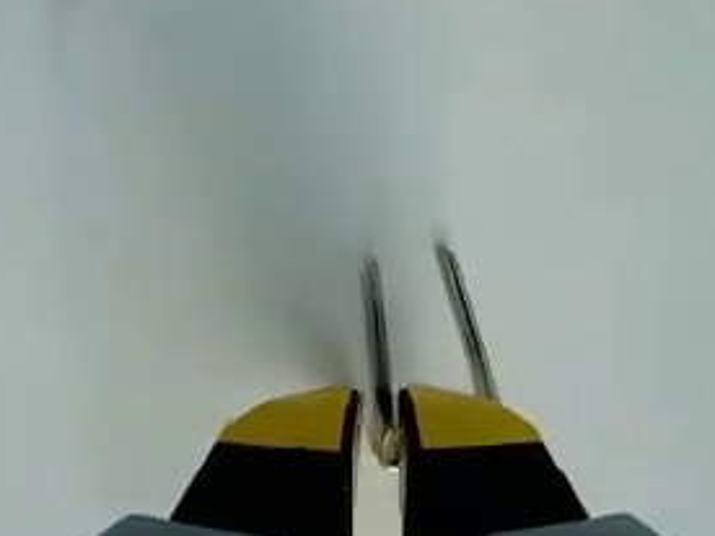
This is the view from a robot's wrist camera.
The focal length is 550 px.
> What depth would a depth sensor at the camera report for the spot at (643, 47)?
6.3 in.
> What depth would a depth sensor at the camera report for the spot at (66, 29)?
5.5 in.
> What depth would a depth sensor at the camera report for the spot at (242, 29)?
5.8 in.
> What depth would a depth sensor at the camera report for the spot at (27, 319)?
5.0 in.
